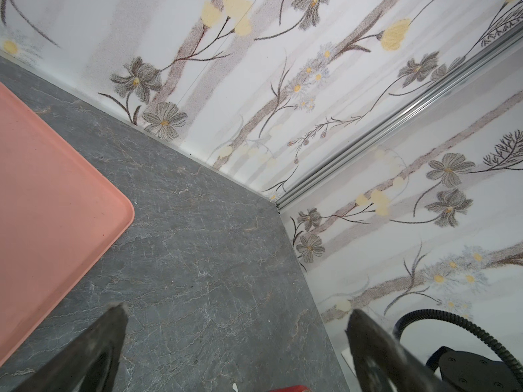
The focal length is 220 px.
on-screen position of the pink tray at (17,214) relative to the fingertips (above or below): above
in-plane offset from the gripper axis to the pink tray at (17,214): 252 mm left, 51 mm down
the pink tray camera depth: 258 mm
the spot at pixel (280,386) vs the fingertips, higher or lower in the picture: lower
